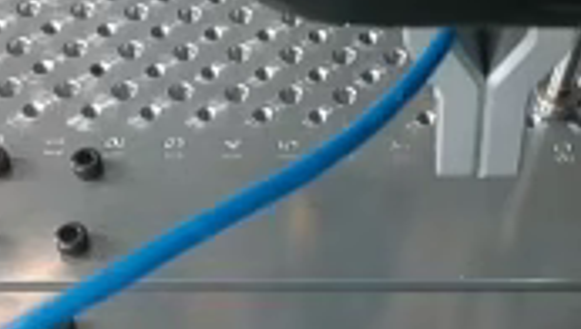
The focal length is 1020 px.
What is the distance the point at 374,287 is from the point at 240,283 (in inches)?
1.68

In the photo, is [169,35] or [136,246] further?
[169,35]

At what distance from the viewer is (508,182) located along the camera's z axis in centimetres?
35.4

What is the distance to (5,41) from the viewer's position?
391mm

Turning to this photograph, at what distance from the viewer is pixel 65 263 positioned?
334mm

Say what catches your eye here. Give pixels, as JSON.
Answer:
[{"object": "blue cable", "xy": [186, 229]}]

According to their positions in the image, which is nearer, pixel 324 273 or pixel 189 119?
pixel 324 273

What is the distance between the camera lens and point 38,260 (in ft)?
1.100

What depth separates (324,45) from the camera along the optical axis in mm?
393

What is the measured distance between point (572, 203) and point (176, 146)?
0.459ft

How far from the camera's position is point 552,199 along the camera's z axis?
35.0 centimetres

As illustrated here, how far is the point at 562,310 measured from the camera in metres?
0.325

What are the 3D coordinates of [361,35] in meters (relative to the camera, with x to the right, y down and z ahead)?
(0.027, -0.051, 0.397)

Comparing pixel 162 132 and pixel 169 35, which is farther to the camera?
pixel 169 35

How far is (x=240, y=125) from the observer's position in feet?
1.210

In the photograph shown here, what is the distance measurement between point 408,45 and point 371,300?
0.113 meters

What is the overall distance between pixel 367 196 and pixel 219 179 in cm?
5.1

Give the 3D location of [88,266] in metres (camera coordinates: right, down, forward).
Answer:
(-0.063, 0.032, 0.334)
